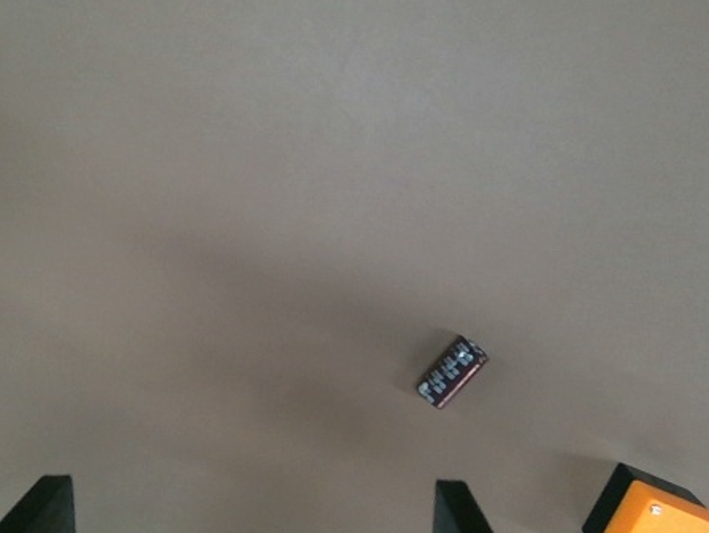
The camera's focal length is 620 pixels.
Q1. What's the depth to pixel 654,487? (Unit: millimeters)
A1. about 539 mm

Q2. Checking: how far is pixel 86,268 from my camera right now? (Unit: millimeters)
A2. about 549 mm

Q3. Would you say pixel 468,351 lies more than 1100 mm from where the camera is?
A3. no

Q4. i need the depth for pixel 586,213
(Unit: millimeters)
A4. about 535 mm

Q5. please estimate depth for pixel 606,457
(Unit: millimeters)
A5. about 572 mm

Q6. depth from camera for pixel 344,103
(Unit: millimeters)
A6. about 522 mm

